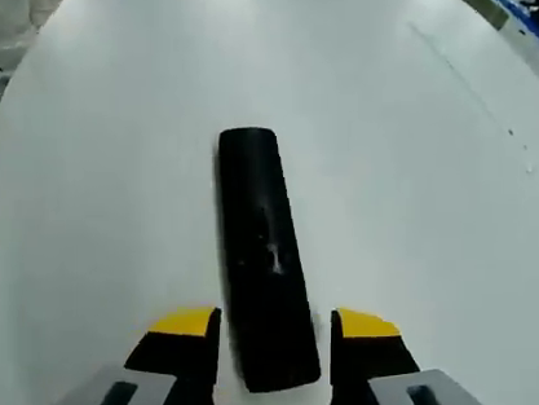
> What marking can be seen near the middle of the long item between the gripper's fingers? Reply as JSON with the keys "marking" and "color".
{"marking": "small shiny streak", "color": "whitish"}
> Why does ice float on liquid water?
Ice floats because water expands as it freezes, which makes ice less dense than liquid water.
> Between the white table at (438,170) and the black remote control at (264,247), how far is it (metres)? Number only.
0.165
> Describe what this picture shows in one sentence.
A long black object lies on a white surface, with its near end between two black gripper fingers that have yellow parts.
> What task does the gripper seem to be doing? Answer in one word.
Grasping
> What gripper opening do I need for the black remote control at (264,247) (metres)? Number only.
0.040
